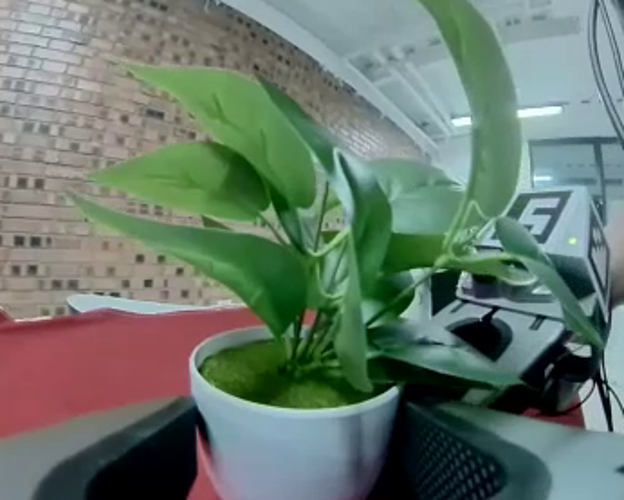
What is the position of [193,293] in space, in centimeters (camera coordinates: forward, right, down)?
(158.2, -72.6, 26.2)

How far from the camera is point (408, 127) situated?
3.752 metres

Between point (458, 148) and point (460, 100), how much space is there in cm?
100.5

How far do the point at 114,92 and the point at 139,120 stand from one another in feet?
0.687

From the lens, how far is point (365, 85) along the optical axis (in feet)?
9.668

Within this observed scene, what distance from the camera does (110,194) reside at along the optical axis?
4.016 feet

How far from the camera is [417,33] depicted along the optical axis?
7.200 feet

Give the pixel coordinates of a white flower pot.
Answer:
[294, 443]

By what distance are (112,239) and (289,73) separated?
74.62 inches

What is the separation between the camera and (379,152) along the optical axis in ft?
10.553

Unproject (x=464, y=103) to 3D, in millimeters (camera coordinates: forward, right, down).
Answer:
(3515, 2228, -2156)

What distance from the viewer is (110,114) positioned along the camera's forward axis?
1.189 meters

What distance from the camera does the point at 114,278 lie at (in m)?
1.243

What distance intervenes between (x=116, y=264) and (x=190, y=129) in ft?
2.991

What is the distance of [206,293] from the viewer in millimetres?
1648
